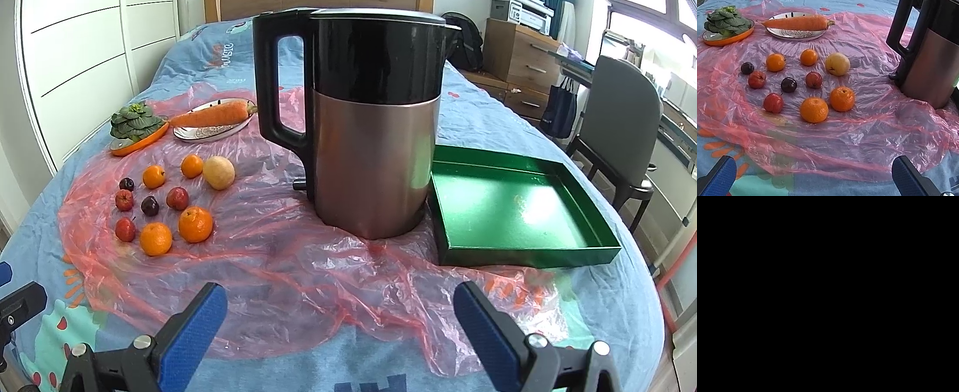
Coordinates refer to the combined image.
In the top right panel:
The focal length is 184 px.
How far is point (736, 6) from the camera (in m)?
0.719
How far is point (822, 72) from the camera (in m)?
0.387
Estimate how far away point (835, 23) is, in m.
0.581
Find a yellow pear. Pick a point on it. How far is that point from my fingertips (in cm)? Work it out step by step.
Where the fingertips would meet: at (812, 151), depth ~ 13.1 cm
Yellow pear: at (837, 64), depth ~ 36.7 cm
Forward = object depth - fingertip depth = 36.7 - 13.1 = 23.6 cm
Right of the fingertips ~ 5.2 cm
Down from the fingertips ~ -11.7 cm
Total distance = sqrt(forward**2 + right**2 + down**2) = sqrt(23.6**2 + 5.2**2 + (-11.7)**2) = 26.8 cm
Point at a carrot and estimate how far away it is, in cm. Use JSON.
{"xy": [797, 22], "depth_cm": 49.2}
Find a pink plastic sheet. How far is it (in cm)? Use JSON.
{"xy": [841, 141], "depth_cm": 26.7}
